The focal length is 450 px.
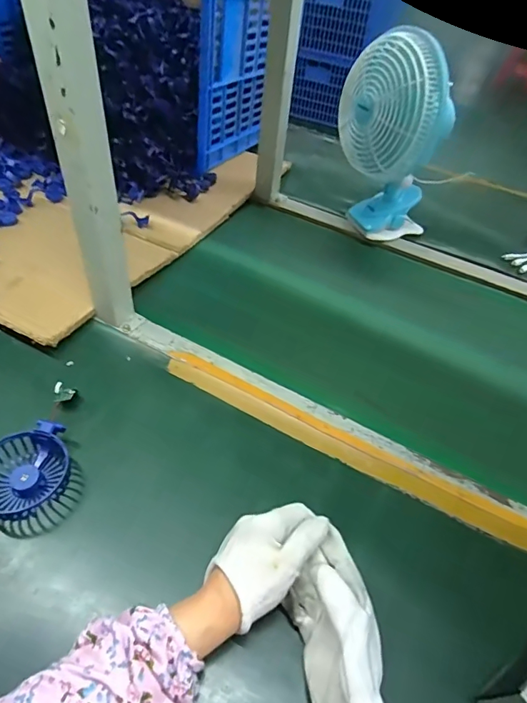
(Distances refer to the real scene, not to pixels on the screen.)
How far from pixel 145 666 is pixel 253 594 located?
3.55 inches

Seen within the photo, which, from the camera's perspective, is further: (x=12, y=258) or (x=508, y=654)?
(x=12, y=258)

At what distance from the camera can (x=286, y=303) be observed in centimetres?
81.9

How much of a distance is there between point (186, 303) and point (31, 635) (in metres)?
0.52

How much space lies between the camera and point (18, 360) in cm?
57.8

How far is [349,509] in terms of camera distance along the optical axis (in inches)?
18.63

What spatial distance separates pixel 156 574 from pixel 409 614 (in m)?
0.24

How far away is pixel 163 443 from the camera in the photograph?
52.9 cm

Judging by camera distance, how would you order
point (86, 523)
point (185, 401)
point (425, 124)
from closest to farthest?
point (86, 523) < point (185, 401) < point (425, 124)

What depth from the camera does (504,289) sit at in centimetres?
73.5

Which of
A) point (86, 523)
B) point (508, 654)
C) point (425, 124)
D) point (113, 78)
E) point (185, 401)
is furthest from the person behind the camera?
point (113, 78)

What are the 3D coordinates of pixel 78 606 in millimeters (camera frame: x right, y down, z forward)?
(-164, 226, 397)

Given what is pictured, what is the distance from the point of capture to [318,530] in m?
0.39

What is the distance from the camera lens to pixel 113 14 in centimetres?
95.2

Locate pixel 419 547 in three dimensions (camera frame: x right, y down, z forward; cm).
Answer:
(15.9, 20.0, 45.6)

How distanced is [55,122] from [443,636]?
600 mm

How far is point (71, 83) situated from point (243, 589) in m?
0.46

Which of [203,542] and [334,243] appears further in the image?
[334,243]

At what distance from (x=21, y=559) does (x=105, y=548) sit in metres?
0.07

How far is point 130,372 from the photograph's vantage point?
57.2 cm

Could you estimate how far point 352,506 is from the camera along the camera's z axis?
0.47 meters

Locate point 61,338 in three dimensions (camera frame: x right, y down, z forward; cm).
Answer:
(-26.7, -1.7, 59.0)

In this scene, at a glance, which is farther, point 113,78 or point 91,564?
point 113,78
